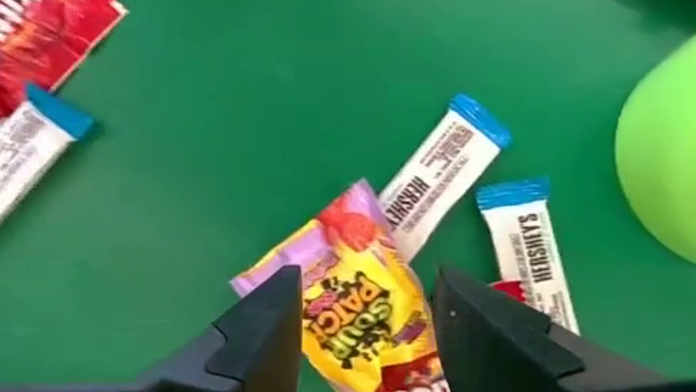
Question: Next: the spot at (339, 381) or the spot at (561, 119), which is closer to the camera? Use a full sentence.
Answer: Looking at the spot at (339, 381) and the spot at (561, 119), the camera sits closer to the spot at (339, 381).

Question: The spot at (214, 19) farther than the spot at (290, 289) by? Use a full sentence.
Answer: Relative to the camera, the spot at (214, 19) is deeper than the spot at (290, 289) by 146 millimeters.

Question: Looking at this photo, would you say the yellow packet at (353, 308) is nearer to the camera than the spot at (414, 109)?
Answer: Yes

